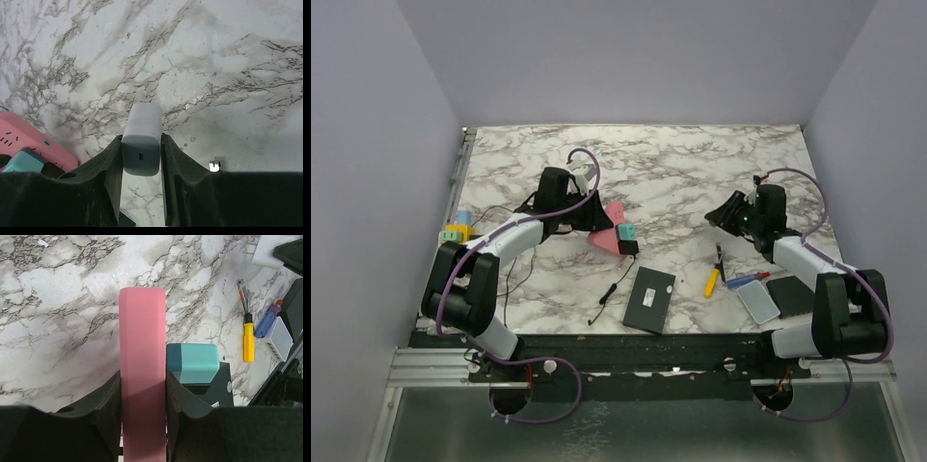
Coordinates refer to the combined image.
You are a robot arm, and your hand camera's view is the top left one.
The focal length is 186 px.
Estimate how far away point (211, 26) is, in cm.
18.9
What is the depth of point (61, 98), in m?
0.38
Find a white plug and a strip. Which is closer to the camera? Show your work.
White plug: pixel (141, 134), depth ≈ 12.1 cm
Strip: pixel (28, 137), depth ≈ 28.4 cm
Compare the depths: 12.1 < 28.4
Closer: white plug
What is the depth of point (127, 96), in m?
0.27
